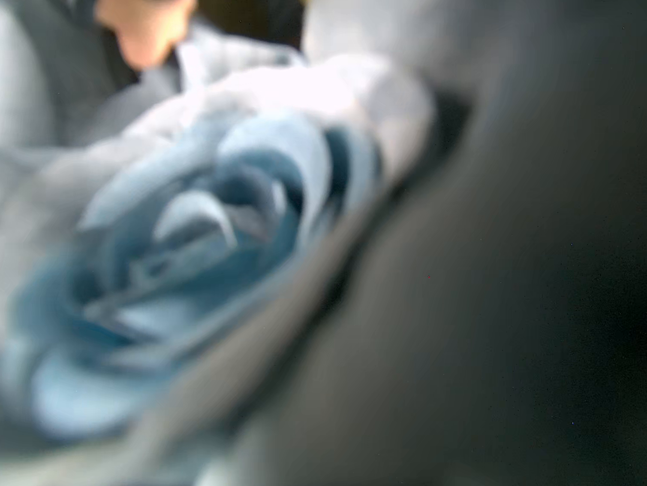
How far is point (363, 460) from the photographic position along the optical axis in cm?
5.8

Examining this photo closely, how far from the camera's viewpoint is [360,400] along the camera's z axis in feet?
0.204

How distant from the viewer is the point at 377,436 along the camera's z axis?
0.193 ft

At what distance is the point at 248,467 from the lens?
6.4 cm

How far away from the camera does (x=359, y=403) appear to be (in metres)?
0.062

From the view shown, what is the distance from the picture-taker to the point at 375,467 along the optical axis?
57 mm
